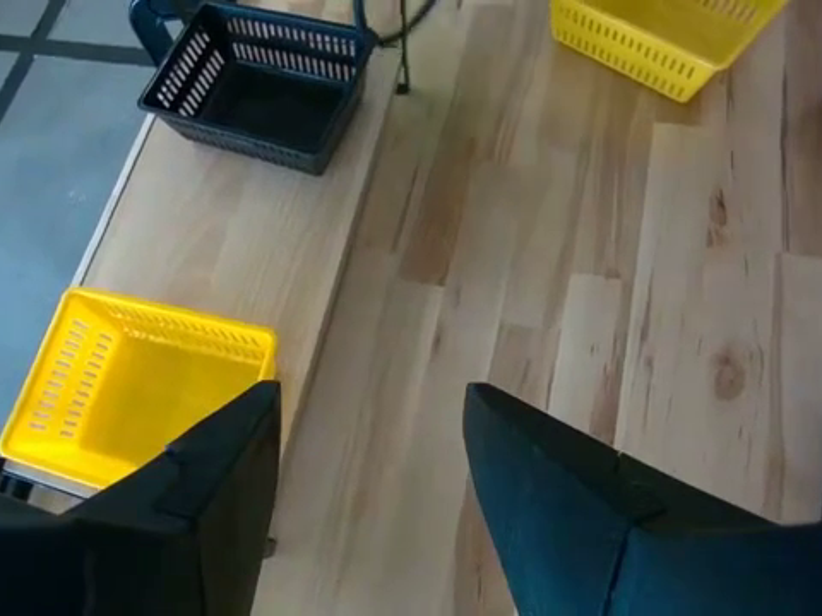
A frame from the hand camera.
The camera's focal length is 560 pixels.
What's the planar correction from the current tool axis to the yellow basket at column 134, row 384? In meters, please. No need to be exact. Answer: Left 0.15 m / down 0.13 m
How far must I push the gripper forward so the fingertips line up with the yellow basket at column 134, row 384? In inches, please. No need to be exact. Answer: About 10 in
